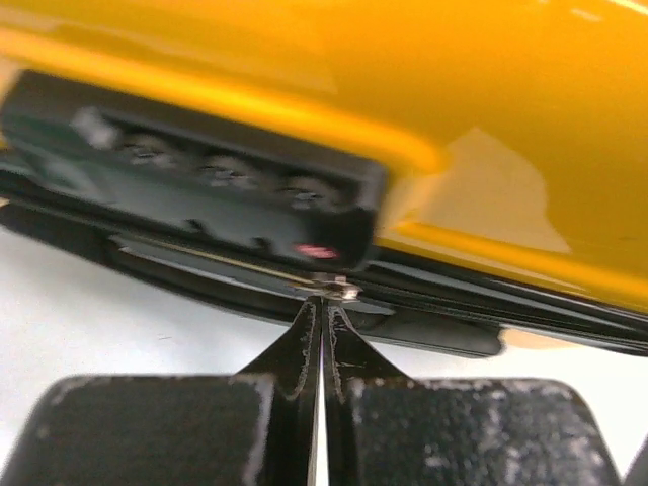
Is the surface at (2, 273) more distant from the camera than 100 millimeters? Yes.
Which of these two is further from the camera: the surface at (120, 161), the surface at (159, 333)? My answer is the surface at (159, 333).
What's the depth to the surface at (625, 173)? The depth is 69 millimeters.
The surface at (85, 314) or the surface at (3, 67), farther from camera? It's the surface at (85, 314).
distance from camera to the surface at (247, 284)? 151 millimeters, roughly.
